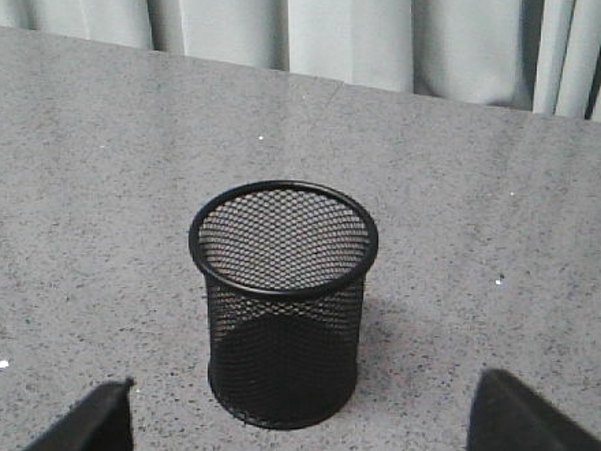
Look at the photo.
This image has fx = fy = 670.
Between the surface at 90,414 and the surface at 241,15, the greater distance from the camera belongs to the surface at 241,15.
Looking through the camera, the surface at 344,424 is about 341 millimeters away.
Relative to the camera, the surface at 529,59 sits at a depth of 639 millimeters.
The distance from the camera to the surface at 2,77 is 660 millimeters.
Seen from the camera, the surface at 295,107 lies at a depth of 626 millimeters.
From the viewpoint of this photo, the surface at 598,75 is 628 millimeters away.
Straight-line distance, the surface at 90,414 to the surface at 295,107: 547 millimeters.
